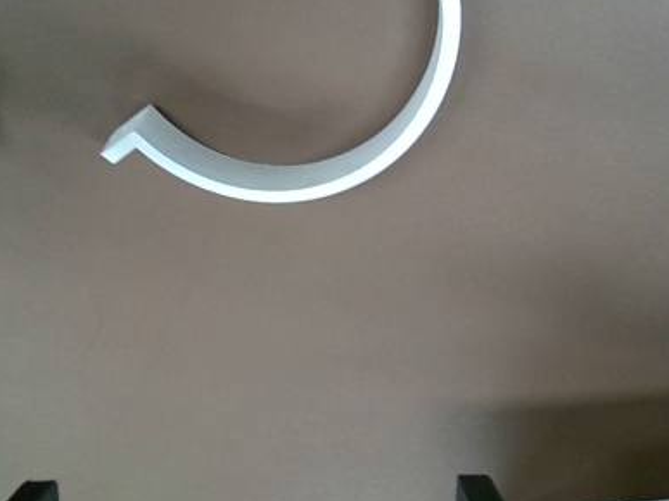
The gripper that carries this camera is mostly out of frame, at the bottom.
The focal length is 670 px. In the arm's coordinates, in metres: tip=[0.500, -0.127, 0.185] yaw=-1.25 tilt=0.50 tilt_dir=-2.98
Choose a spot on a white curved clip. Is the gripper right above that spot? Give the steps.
White curved clip: at (147, 132)
Where the gripper would land: (315, 149)
Offset right in the picture ≈ -0.076 m
Offset up in the picture ≈ 0.015 m
Picture right, in the arm's axes = (cos(yaw), sin(yaw)) = (cos(-1.25), sin(-1.25)) = (0.315, -0.949)
Picture up, in the arm's axes = (-sin(yaw), cos(yaw)) = (0.949, 0.315)
Move = offset right * picture right + offset up * picture up = -0.076 * (0.315, -0.949) + 0.015 * (0.949, 0.315) = (-0.010, 0.077) m
Goal = tip + move = (0.500, -0.127) + (-0.010, 0.077) = (0.490, -0.050) m
Length of the move = sqrt((-0.010)^2 + 0.077^2) = 0.078 m
Lined up (within 0.02 m)? 0.078 >= 0.02, so no
